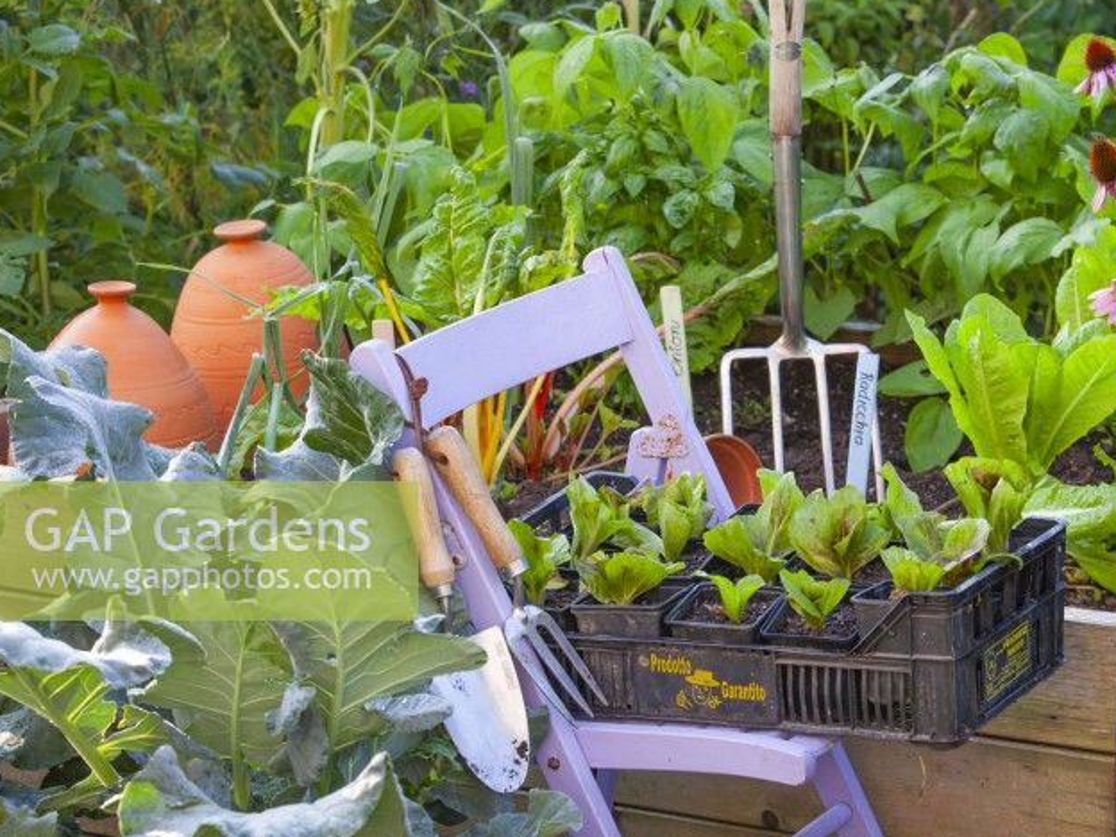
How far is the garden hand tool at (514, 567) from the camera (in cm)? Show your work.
Edges: (434, 429), (588, 714)
Physical size parallel to the image plane ~ 33.8 cm
Size in pixels = sqrt((588 - 434)**2 + (714 - 429)**2) = 324 px
Focal length ~ 1970 px
Distance from the camera = focal length * physical size / size in pixels = 1970 * 33.8 / 324 = 205.5 cm
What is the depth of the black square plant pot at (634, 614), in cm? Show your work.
Edges: (570, 614), (691, 587)
Physical size parallel to the image plane ~ 13.0 cm
Size in pixels = sqrt((691 - 570)**2 + (614 - 587)**2) = 124 px
Distance from the camera = focal length * physical size / size in pixels = 1970 * 13.0 / 124 = 206.5 cm
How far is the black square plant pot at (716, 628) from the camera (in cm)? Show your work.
Edges: (666, 627), (781, 593)
Physical size parallel to the image plane ~ 12.4 cm
Size in pixels = sqrt((781 - 666)**2 + (627 - 593)**2) = 120 px
Distance from the camera = focal length * physical size / size in pixels = 1970 * 12.4 / 120 = 203.6 cm
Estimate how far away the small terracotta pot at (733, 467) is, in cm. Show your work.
Edges: (721, 433), (755, 505)
Physical size parallel to the image plane ~ 11.0 cm
Size in pixels = sqrt((755 - 721)**2 + (505 - 433)**2) = 80 px
Distance from the camera = focal length * physical size / size in pixels = 1970 * 11.0 / 80 = 270.9 cm
